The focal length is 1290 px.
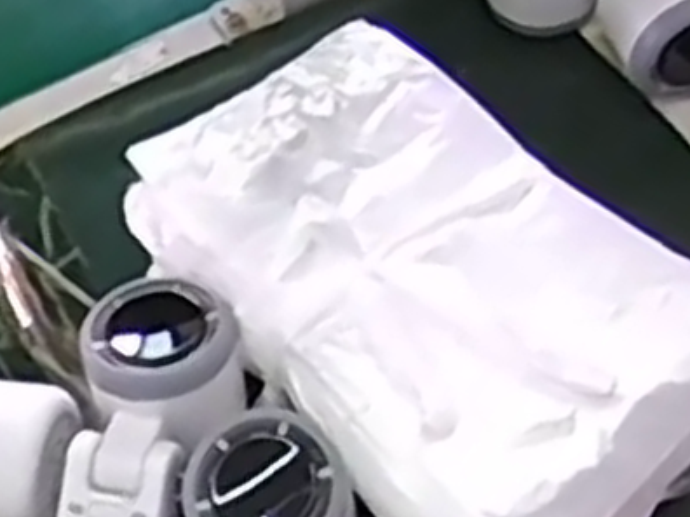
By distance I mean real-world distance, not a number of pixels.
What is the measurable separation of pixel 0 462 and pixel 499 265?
0.203 meters

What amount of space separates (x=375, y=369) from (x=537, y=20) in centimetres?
24.0

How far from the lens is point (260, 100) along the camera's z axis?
0.557 metres

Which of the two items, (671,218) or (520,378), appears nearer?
(520,378)

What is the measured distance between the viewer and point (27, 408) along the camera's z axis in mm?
498

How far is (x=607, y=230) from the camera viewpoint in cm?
52.6

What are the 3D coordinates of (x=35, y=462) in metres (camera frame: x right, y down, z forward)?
(-0.116, 0.076, 0.489)

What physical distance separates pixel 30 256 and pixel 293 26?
0.559 feet

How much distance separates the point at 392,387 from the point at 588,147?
0.670 ft

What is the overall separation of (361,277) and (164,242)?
3.33 inches

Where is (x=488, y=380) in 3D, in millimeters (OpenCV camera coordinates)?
(53, 45, 476)

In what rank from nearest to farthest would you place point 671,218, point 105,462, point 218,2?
point 105,462, point 671,218, point 218,2

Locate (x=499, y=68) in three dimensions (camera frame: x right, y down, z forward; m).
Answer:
(0.078, -0.097, 0.651)

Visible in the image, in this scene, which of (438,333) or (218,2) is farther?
(218,2)

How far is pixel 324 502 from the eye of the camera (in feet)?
1.506

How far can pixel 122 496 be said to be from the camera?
468 millimetres

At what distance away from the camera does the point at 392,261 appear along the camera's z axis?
501 millimetres

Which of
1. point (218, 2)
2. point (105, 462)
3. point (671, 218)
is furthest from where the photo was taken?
point (218, 2)

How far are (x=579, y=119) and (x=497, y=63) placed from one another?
5.6cm

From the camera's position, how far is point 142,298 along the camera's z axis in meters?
0.508

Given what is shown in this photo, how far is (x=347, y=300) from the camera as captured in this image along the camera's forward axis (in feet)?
1.621

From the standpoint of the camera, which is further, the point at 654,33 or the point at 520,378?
the point at 654,33

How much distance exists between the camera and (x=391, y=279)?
49.3cm
